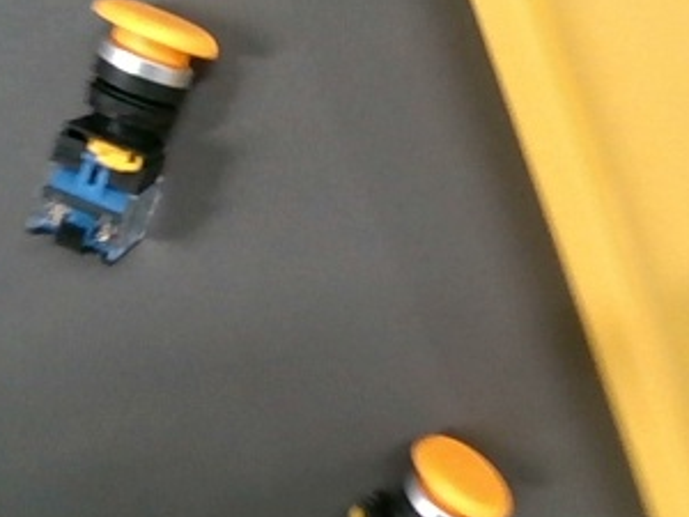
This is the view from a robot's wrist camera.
[request] In this picture, how far from the camera is point [380, 235] (cm)? Roughly is fine. Say it as you would aloud.
[reply] Thirty-one centimetres
[request] How far away from the viewer does point [361, 375] sit (cm)? Roughly is fine. Say it as you would aloud.
[reply] Thirty-two centimetres
[request] How far would I have to move to get from point [274, 288] to point [299, 51] in a straight line (cm)? Roughly is fine. Say it as you would aloud.
[reply] Eight centimetres
[request] How far apart are point [219, 511] and point [380, 159] in real space, point to point (cm)? Roughly is fine. Say it as you would aloud.
[reply] Fifteen centimetres
[request] Distance from point [407, 233] to point [380, 235] (cm)? Roughly is fine. Say it as you would aloud.
[reply] One centimetre
[request] Is point [299, 51] nearer the camera than point [219, 511], or is it the reverse?
[reply] Point [299, 51]
[request] i need the depth for point [407, 233]
(Unit: cm) Roughly is fine. Say it as you would aloud.
[reply] Thirty-one centimetres
[request] Camera-to-point [380, 159] range (cm)? Roughly is fine. Say it as you would aloud.
[reply] Thirty centimetres
